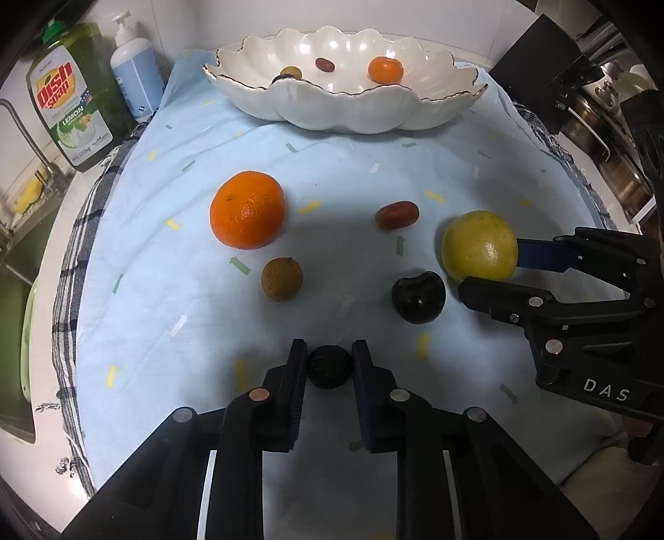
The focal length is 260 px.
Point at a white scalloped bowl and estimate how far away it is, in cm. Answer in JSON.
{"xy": [342, 100], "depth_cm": 13.2}
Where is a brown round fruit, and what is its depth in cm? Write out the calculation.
Pixel: (282, 278)
Edges: (282, 257), (282, 300)
Span in pixels = 300 - 257 = 43 px
Real span ~ 2.2 cm
Depth = focal length * real span / span in pixels = 260 * 2.2 / 43 = 13.3 cm
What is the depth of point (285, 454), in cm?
10.3
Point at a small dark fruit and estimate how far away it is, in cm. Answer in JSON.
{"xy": [418, 298], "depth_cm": 11.7}
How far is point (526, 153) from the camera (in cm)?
21.3
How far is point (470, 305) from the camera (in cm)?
12.1
